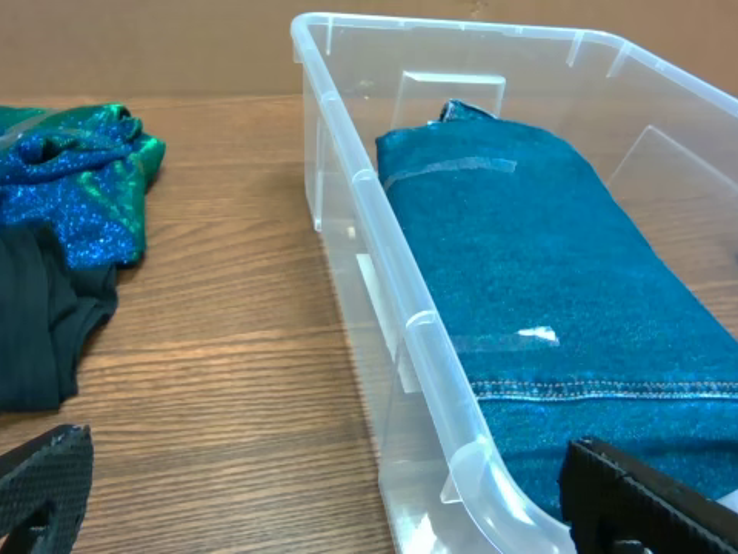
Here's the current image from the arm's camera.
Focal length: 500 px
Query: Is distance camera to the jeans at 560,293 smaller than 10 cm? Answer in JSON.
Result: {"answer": false}
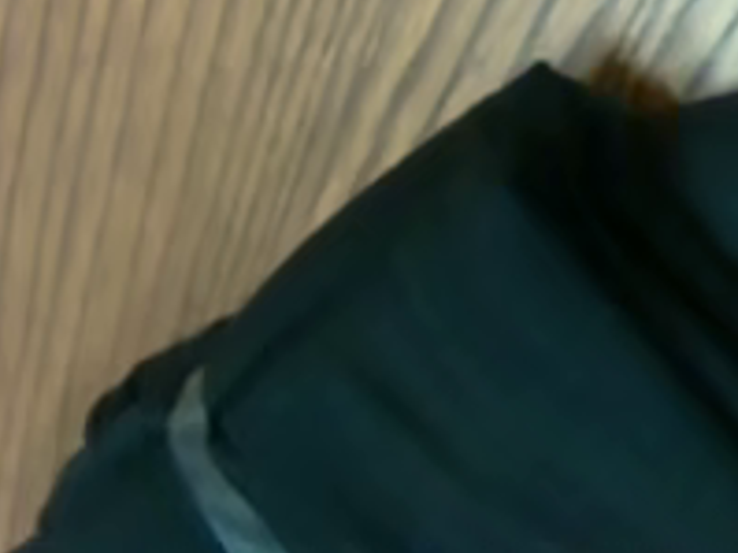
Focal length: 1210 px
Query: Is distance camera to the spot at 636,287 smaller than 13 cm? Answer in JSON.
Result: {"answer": false}
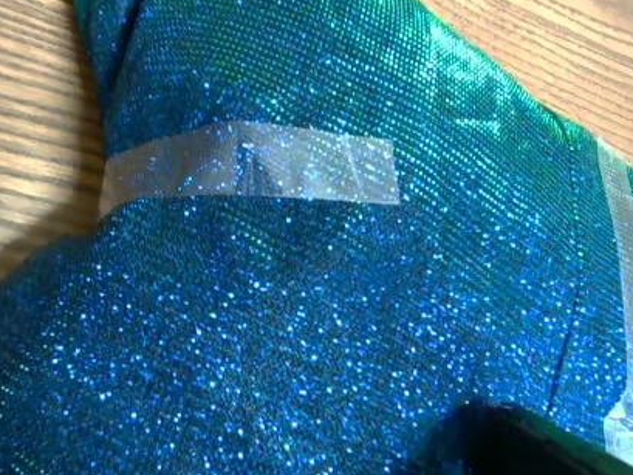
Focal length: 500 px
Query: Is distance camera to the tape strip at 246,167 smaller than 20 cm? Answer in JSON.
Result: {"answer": true}
